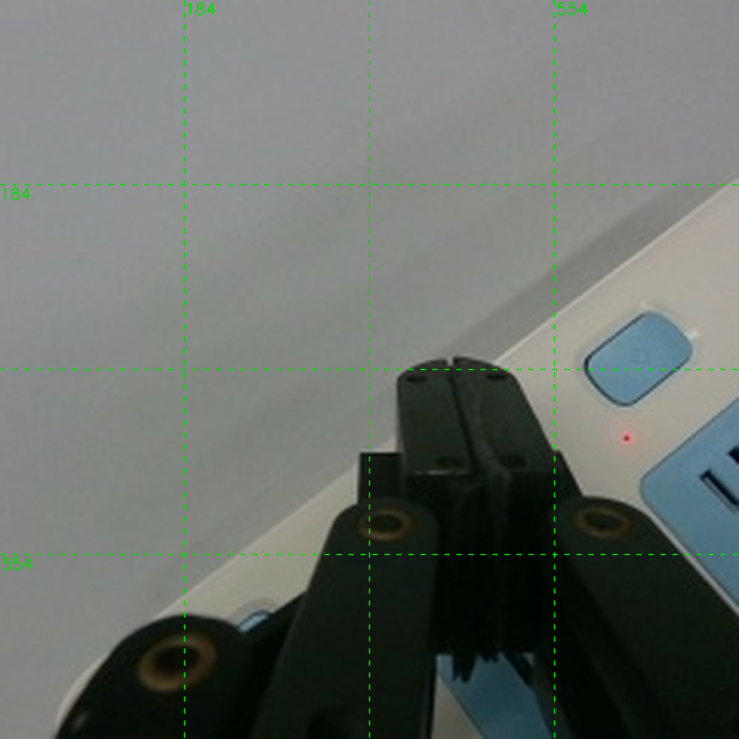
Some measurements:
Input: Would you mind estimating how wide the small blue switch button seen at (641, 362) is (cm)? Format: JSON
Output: {"result_cm": 1.2}
